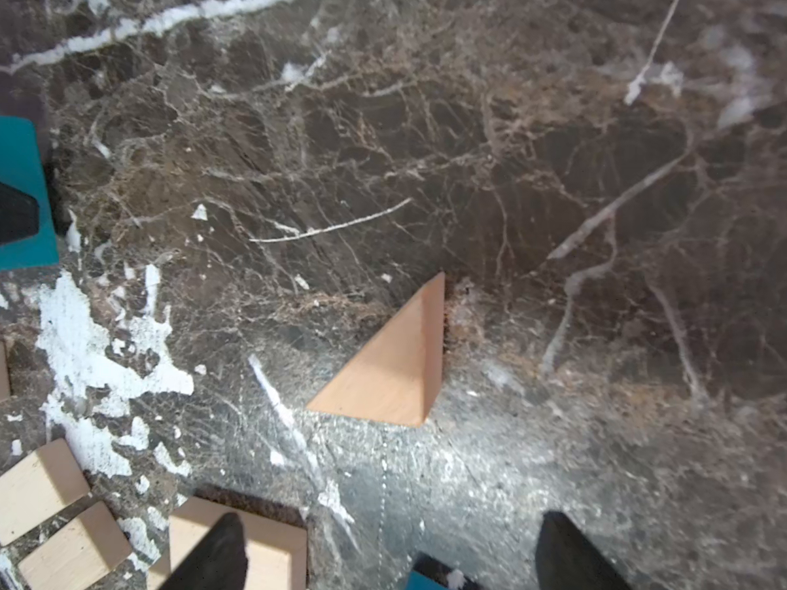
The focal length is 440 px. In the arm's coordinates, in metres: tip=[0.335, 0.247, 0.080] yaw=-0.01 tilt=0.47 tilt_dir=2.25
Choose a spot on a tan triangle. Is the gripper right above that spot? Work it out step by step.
Tan triangle: pixel (395, 370)
Where the gripper would land: (449, 418)
Gap right in the image ≈ -0.011 m
Gap up in the image ≈ 0.024 m
Image right, in the arm's axes = (cos(yaw), sin(yaw)) = (cos(-0.01), sin(-0.01)) = (1.000, -0.010)
Image up, in the arm's axes = (-sin(yaw), cos(yaw)) = (0.010, 1.000)
Move = gap right · image right + gap up · image up = -0.011 · (1.000, -0.010) + 0.024 · (0.010, 1.000) = (-0.011, 0.024) m
New position = tip + move = (0.335, 0.247) + (-0.011, 0.024) = (0.324, 0.271) m
Length of the move = √((-0.011)² + 0.024²) = 0.026 m
Lined up (within 0.02 m)? 0.026 ≥ 0.02, so no
